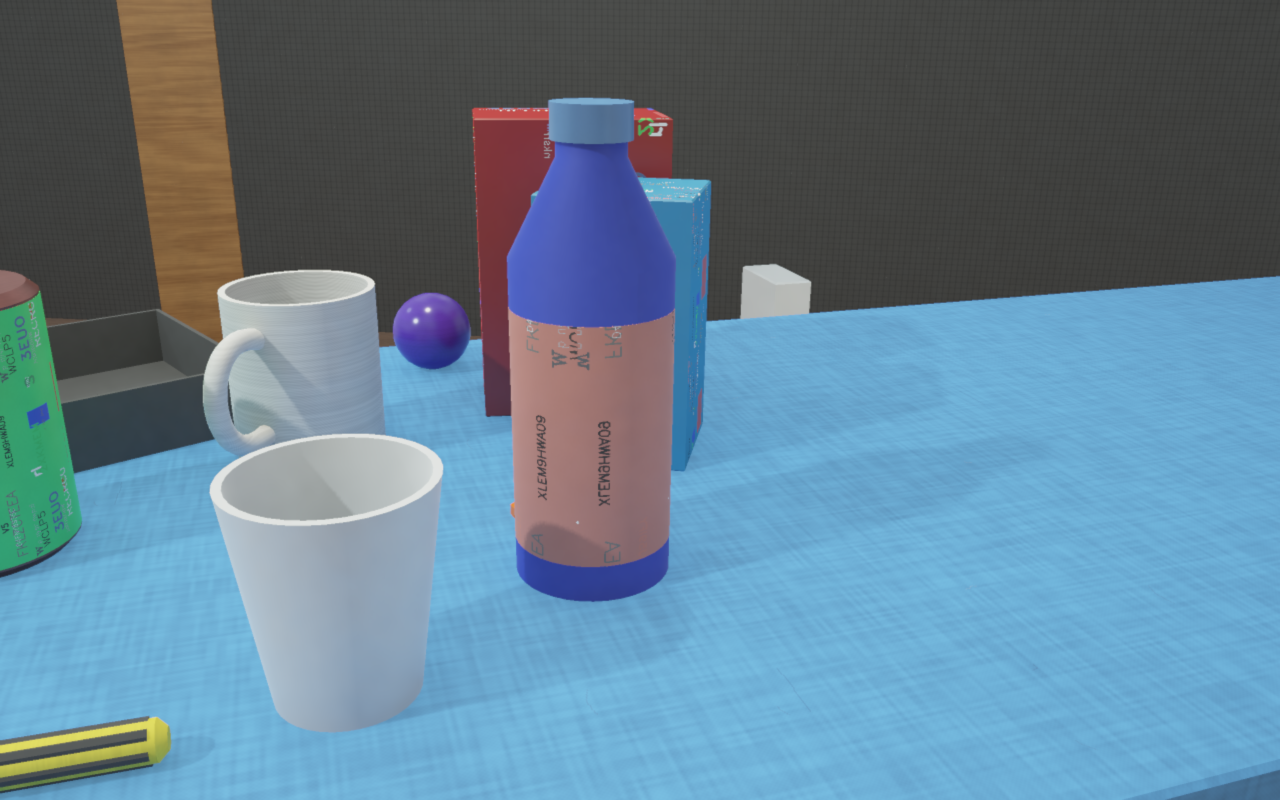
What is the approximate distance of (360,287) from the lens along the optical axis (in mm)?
536

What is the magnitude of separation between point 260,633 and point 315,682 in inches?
0.87

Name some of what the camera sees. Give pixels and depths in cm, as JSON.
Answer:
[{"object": "cup", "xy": [335, 574], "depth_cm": 30.0}, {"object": "bottle", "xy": [591, 366], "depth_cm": 37.0}]

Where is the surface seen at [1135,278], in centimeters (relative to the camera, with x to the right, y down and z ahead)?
(176.1, -43.2, 373.8)

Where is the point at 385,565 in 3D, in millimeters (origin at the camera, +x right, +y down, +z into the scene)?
(-74, 48, 307)

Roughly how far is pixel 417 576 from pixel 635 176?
158 millimetres

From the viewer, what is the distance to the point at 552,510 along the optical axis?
39.2 cm

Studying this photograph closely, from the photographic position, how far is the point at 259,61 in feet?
12.462

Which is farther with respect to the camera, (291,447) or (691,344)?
(691,344)

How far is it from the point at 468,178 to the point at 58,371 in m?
3.347

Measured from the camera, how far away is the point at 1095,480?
1.690ft

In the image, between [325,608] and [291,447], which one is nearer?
[325,608]

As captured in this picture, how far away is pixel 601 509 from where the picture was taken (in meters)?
0.389

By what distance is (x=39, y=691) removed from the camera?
1.130 ft

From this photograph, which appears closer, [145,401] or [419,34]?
[145,401]

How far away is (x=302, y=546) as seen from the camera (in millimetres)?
294

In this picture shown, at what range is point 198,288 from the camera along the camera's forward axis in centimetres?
186.1

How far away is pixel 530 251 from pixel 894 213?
11.690 feet
